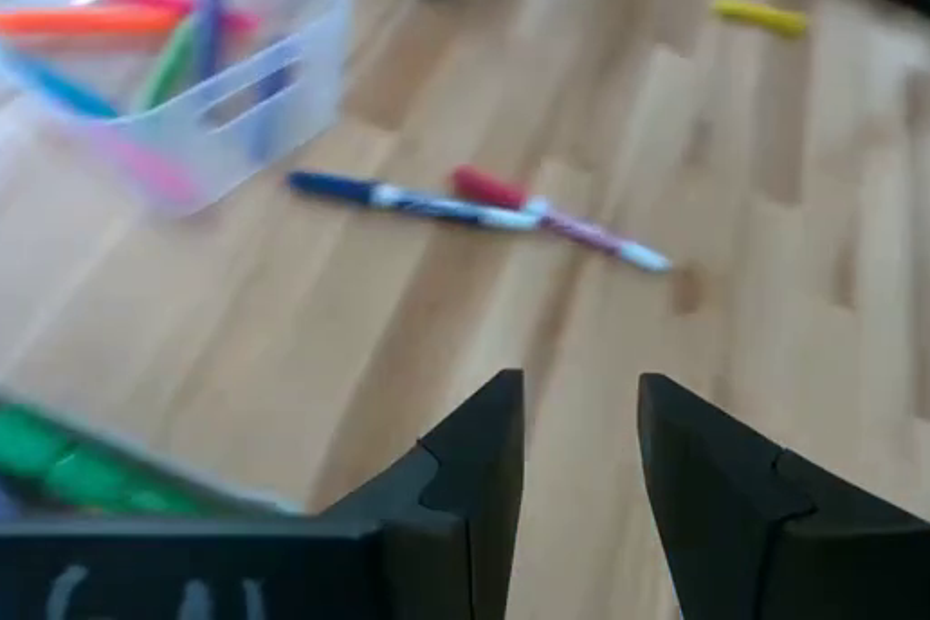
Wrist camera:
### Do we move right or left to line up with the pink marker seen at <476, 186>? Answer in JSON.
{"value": "left"}

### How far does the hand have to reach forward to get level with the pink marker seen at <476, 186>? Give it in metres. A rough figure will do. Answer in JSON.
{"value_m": 0.24}

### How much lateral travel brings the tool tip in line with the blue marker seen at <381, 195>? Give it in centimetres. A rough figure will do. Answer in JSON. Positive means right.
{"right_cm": -10}

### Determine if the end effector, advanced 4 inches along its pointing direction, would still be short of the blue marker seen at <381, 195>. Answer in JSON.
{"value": true}

